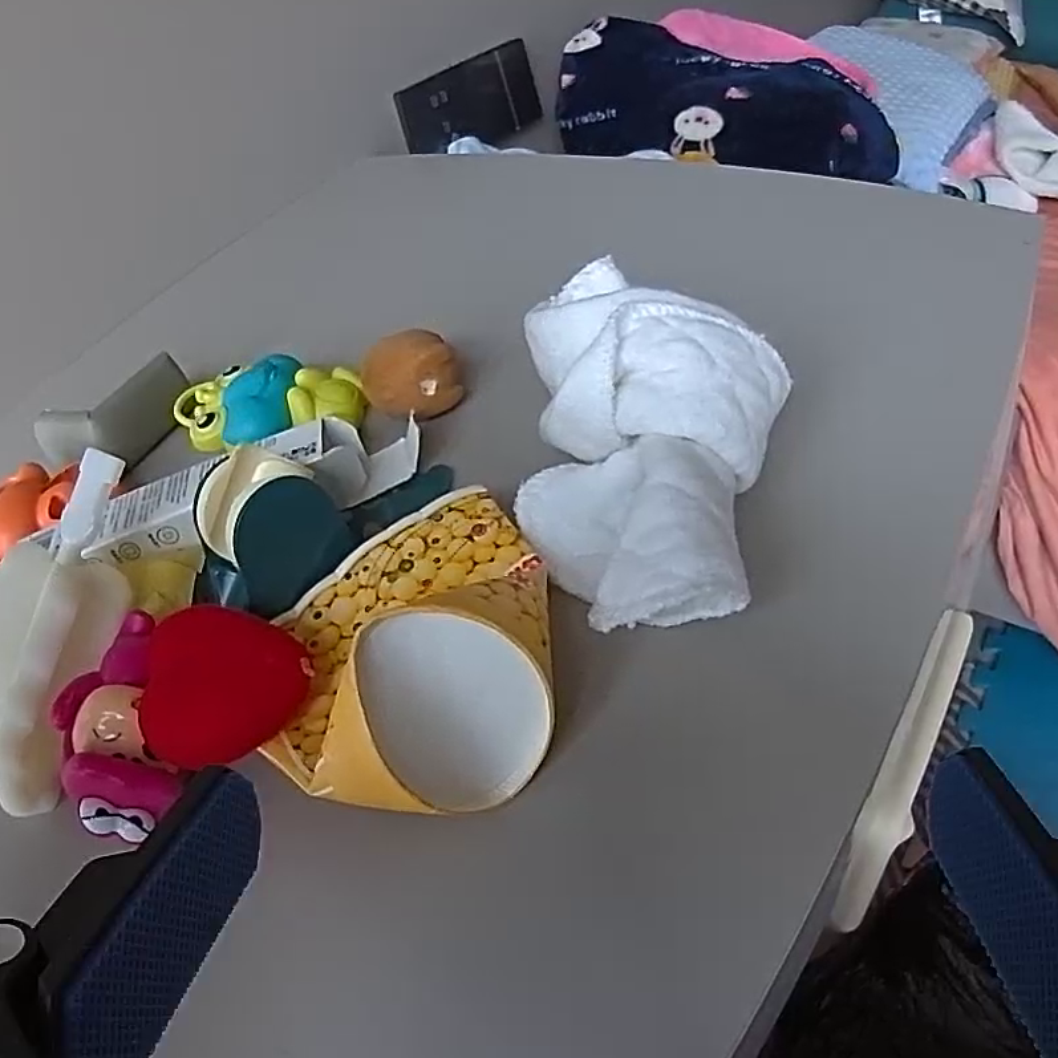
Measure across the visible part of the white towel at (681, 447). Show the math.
Actual size ≈ 6.3 cm
Edge pixels: (550, 442), (765, 451)
Apparent size = √((765 − 550)² + (451 − 442)²) = 215 px
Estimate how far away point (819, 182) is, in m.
0.403
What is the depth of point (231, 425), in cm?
29.0
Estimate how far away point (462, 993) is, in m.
0.159
